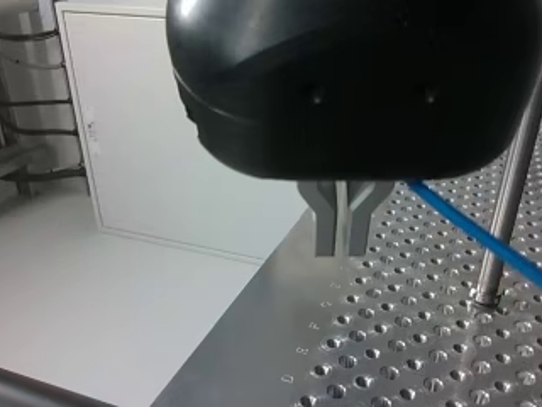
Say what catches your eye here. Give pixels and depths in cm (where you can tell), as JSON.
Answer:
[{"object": "slim upright metal post", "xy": [520, 161], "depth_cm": 24.7}, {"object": "thin blue cable", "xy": [532, 265]}]

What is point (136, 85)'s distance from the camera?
145.5 centimetres

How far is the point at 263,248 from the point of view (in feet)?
5.03

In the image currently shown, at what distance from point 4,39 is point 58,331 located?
1.03 metres

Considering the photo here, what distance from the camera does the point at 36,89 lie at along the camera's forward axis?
1.86 metres

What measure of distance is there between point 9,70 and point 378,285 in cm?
186.9

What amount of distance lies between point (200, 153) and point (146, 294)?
41.8cm

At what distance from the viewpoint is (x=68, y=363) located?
120.7 cm

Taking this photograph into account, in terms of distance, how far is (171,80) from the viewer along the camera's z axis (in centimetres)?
140.3

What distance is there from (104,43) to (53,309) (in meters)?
0.72

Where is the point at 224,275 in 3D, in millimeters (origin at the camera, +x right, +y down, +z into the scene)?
(-136, 211, 1512)

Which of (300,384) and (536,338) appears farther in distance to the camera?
(536,338)

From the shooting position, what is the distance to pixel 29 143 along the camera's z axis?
6.335 ft

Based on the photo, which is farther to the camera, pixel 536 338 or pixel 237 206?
pixel 237 206

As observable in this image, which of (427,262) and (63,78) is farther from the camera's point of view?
(63,78)

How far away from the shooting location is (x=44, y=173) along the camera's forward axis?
194.4 cm

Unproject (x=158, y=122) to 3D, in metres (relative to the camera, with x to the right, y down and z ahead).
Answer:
(-0.315, -0.226, 1.479)

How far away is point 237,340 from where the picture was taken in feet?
0.85
